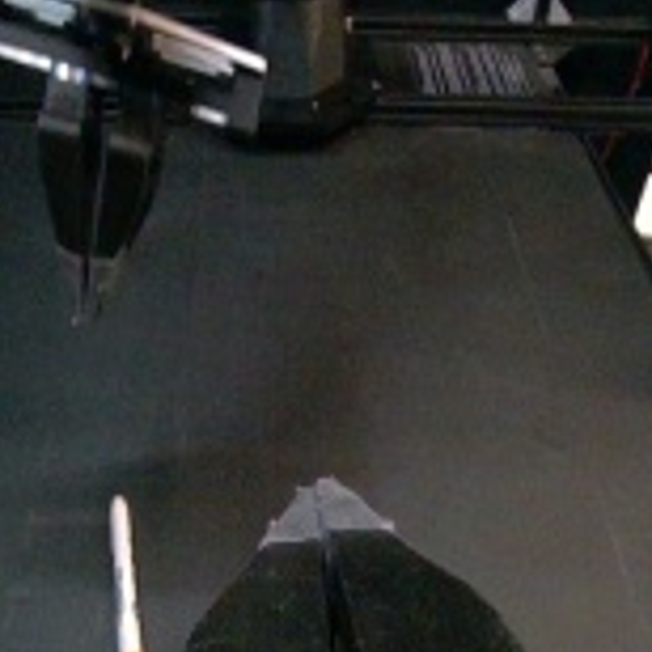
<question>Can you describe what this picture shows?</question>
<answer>A black gripper with grey tips points over a dark table, with a slim white object at the lower left and another robot arm's dark gripper at the upper left.</answer>
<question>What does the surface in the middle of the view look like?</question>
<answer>It is a dark, mostly bare tabletop with a few faint scratches.</answer>
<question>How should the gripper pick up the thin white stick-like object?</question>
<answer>Open the jaws, line them up on either side of its narrow body, and close gently around the middle.</answer>
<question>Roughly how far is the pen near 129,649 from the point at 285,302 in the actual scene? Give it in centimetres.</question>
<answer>25.2</answer>
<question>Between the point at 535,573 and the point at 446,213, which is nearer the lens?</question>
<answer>point at 535,573</answer>
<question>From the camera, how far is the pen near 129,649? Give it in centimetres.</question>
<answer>33.3</answer>
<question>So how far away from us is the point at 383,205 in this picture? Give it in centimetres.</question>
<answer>63.2</answer>
